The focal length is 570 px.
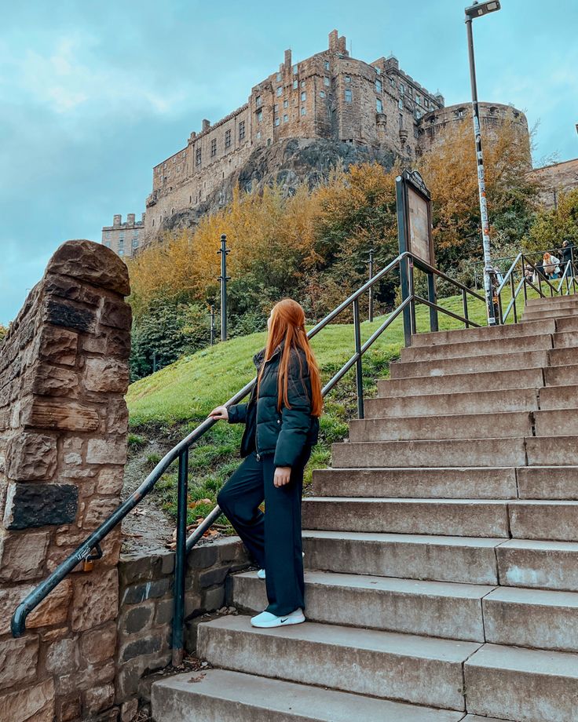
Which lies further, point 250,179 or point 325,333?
point 250,179

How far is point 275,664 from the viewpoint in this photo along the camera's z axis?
2779 millimetres

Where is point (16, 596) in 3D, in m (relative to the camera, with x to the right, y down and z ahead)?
(-1.21, 1.05, 2.54)

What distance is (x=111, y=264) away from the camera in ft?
10.1

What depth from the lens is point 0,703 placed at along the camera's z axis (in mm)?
2430

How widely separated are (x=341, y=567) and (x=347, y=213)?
25138 millimetres

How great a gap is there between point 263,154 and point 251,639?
169ft

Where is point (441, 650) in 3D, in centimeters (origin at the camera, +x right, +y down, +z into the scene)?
(66, 125, 248)

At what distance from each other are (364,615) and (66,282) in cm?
225

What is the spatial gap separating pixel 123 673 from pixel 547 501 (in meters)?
2.46

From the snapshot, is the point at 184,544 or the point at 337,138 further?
the point at 337,138

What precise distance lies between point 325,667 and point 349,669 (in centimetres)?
12

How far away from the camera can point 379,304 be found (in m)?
23.4

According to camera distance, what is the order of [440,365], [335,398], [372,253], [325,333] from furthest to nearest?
[372,253]
[325,333]
[335,398]
[440,365]

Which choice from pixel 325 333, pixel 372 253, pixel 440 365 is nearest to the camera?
pixel 440 365

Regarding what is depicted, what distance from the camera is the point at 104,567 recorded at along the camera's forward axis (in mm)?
2857

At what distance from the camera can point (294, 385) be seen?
2.91 metres

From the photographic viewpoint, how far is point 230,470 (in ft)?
17.3

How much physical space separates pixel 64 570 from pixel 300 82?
56.2 m

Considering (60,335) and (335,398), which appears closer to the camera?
(60,335)

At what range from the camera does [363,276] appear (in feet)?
81.1

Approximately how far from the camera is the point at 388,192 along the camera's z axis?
26.9m

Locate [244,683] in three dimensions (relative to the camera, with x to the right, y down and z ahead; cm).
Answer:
(-21, 154, 273)
